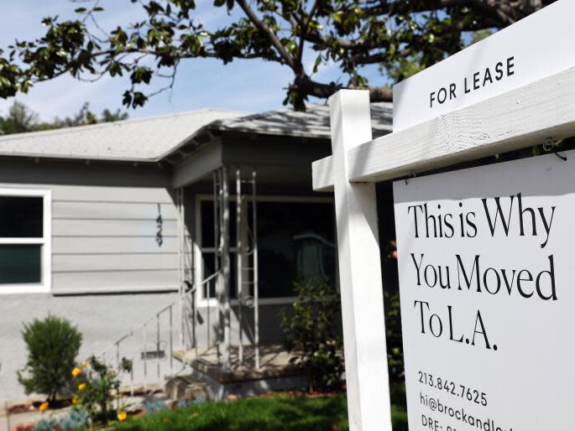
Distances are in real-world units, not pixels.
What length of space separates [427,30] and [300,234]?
4.42m

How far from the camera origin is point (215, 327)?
9.64 metres

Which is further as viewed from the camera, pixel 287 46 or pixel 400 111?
pixel 287 46

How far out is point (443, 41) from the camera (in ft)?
24.4

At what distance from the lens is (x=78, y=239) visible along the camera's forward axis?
9.38 m

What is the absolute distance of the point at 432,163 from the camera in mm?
2124

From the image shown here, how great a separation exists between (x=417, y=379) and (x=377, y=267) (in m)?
0.50

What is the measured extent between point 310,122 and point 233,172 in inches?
53.7

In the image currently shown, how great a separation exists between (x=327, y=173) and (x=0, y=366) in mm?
7794

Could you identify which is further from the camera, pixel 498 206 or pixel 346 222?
pixel 346 222

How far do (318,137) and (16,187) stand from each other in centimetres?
476

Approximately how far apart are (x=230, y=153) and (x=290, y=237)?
10.8 ft

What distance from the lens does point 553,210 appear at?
1638mm

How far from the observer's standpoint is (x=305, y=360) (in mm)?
8067

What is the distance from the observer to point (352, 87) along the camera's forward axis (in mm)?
7113

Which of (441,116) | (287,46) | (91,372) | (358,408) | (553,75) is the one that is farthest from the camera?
(91,372)

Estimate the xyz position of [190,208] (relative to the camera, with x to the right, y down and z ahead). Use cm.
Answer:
(-162, -12, 1010)

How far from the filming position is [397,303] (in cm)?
756

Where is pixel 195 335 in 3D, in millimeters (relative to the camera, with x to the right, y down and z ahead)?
(-1470, 1917, 9564)

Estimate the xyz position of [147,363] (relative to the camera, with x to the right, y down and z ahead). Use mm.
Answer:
(-2211, 2337, 9465)

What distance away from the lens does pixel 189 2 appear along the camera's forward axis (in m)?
7.38

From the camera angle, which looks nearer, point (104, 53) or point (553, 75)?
point (553, 75)

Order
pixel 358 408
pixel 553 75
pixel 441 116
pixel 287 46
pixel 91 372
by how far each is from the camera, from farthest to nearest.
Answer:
pixel 91 372, pixel 287 46, pixel 358 408, pixel 441 116, pixel 553 75
